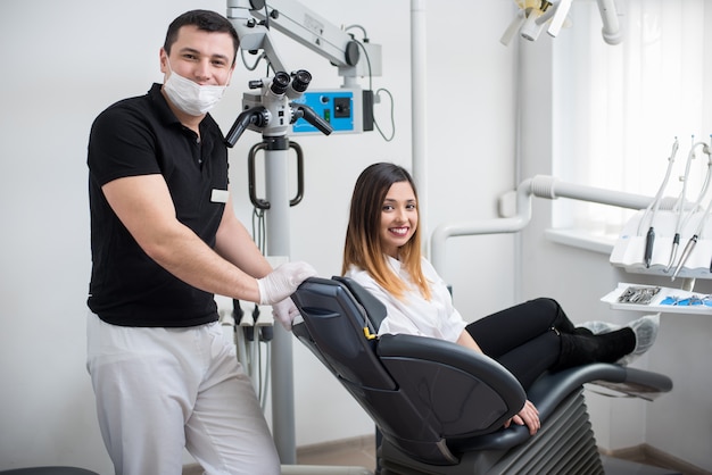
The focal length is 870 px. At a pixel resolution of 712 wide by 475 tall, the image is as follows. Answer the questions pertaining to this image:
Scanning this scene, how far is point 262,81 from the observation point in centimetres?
247

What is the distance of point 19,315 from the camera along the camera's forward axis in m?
2.93

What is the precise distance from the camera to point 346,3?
10.8 ft

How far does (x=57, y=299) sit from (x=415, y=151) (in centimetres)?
132

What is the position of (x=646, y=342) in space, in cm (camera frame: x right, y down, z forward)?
(91, 33, 271)

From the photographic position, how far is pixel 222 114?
3.12m

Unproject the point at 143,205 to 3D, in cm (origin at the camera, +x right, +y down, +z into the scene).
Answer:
(-45, -7, 183)

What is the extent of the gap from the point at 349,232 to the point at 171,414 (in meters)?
0.65

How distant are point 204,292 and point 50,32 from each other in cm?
129

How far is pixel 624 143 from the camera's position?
3303 mm

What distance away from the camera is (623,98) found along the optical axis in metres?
3.28

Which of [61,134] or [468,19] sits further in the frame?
[468,19]

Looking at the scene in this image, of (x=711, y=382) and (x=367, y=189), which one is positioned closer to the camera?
(x=367, y=189)

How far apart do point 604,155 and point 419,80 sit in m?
0.99

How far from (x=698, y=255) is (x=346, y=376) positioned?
1.18 metres

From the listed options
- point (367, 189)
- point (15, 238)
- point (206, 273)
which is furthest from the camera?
point (15, 238)

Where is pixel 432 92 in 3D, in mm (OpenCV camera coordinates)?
(311, -587, 3506)

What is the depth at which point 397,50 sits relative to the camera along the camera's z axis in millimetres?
3391

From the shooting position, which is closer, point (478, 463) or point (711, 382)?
point (478, 463)

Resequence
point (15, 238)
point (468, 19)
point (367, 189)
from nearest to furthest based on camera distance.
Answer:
point (367, 189) < point (15, 238) < point (468, 19)

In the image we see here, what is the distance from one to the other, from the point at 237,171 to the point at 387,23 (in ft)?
2.74

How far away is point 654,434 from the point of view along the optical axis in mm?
3248

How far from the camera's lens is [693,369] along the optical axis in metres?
3.01
